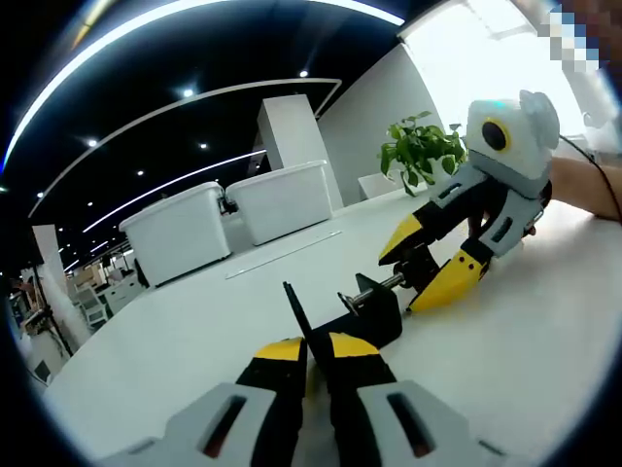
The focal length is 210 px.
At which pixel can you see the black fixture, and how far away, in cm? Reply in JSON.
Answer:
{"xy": [374, 313], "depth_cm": 11.2}

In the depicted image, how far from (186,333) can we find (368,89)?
11.528ft

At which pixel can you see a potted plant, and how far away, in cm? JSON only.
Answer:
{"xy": [420, 148], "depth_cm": 62.5}

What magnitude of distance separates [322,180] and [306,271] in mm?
557

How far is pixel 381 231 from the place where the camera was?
1.280 ft

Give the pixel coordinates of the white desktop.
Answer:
[505,370]

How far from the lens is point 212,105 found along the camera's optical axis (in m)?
2.442

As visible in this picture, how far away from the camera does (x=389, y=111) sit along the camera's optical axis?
94.68 inches

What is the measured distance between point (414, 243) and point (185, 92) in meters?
3.145

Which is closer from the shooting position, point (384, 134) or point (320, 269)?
point (320, 269)

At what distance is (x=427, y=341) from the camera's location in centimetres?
9.9

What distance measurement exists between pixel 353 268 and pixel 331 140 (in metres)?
4.319

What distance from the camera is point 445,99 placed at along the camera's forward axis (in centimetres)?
159.9

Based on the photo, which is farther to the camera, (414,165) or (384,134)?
(384,134)

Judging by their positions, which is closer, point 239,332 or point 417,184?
point 239,332

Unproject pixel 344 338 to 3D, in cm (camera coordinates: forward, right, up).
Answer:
(9.2, 1.3, -5.0)

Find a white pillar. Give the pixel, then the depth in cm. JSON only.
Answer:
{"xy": [296, 141], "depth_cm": 277.9}

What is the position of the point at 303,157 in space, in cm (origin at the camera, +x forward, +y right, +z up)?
(282.0, -20.3, 116.9)

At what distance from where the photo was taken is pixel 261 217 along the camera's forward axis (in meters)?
0.722

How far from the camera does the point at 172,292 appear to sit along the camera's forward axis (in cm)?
44.0

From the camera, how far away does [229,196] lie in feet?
2.276
